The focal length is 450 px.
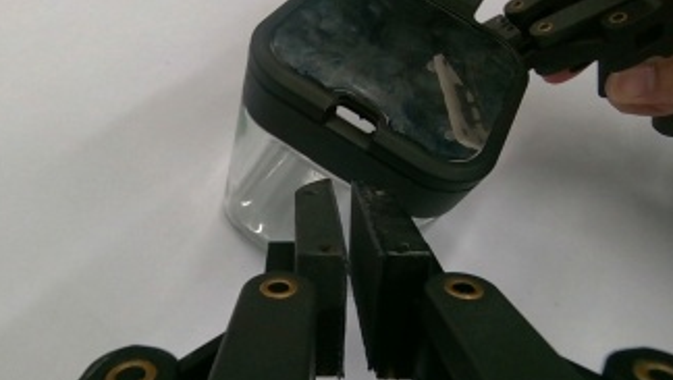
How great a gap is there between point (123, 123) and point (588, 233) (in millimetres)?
234

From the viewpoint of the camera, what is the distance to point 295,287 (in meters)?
0.072

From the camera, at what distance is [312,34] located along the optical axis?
0.428 ft

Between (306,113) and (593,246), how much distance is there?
187 millimetres

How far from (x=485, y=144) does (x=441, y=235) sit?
91mm

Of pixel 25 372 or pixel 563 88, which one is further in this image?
pixel 563 88

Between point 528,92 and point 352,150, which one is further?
point 528,92

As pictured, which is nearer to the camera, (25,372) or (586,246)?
(25,372)

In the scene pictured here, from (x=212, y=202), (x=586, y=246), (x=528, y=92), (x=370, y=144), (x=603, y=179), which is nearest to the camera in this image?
(x=370, y=144)

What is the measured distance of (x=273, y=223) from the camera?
0.166 m

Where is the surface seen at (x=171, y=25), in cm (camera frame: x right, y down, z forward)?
(-8.8, -8.7, 23.5)

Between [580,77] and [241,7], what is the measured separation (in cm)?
23.1

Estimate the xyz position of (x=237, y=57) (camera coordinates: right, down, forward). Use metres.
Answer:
(-0.052, -0.070, 0.237)

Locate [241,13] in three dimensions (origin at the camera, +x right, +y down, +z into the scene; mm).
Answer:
(-54, -101, 258)

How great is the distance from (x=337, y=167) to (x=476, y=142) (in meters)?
0.038

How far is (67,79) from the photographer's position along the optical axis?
0.196m

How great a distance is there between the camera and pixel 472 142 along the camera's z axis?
12.6cm

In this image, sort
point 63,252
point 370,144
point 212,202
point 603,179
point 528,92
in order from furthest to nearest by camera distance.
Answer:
1. point 528,92
2. point 603,179
3. point 212,202
4. point 63,252
5. point 370,144

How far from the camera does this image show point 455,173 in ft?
0.390

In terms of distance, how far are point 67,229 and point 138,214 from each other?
0.084ft

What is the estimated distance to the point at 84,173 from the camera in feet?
0.568

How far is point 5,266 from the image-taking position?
0.145 metres

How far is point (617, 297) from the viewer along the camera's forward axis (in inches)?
8.79
